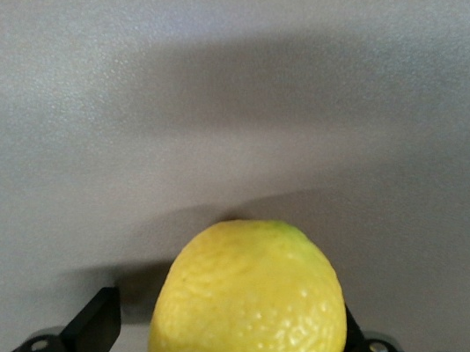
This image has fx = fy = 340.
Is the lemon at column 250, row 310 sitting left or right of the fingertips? right
